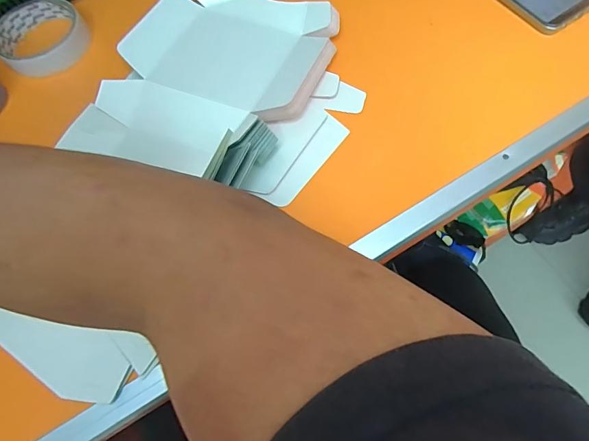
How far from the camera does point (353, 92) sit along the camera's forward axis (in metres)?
0.358

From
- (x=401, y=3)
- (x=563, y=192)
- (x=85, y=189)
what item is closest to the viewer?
(x=85, y=189)

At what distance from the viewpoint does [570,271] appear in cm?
102.1

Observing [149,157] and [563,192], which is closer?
[149,157]

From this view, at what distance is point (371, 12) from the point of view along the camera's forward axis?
1.270ft

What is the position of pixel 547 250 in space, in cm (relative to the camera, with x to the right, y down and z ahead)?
(70.6, 8.3, 103.4)

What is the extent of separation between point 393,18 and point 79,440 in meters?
0.435

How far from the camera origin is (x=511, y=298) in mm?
1010

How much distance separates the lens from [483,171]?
0.310 metres

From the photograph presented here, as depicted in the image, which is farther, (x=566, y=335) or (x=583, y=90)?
(x=566, y=335)

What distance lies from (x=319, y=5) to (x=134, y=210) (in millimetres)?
310

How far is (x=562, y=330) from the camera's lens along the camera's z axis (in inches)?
39.20

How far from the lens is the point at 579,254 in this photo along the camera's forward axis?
102.9 centimetres

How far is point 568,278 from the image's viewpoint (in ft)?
3.337

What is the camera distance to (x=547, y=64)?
0.346 metres

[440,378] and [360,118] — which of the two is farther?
[360,118]

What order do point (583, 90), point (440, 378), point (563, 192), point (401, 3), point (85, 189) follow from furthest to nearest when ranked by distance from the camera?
1. point (563, 192)
2. point (401, 3)
3. point (583, 90)
4. point (85, 189)
5. point (440, 378)

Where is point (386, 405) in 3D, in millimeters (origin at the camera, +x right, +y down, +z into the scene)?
(25, 49, 108)

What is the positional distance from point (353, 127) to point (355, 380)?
269 millimetres

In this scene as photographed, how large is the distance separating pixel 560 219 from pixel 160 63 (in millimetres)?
1074

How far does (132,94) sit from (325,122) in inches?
6.80

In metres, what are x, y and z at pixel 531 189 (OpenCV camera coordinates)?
(0.532, -0.070, 0.823)

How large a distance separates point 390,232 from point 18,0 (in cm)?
45.5
